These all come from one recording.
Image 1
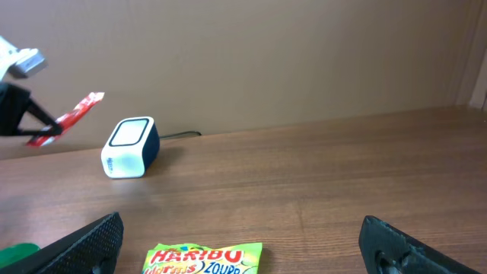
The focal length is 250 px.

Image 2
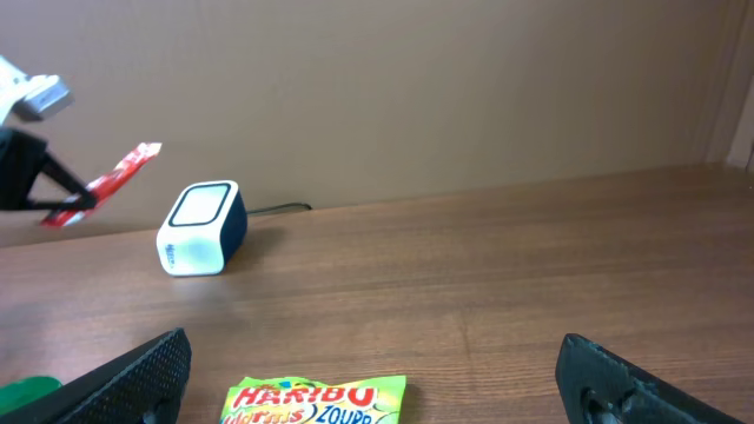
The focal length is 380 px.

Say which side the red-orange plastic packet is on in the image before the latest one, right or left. left
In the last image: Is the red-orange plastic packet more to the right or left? left
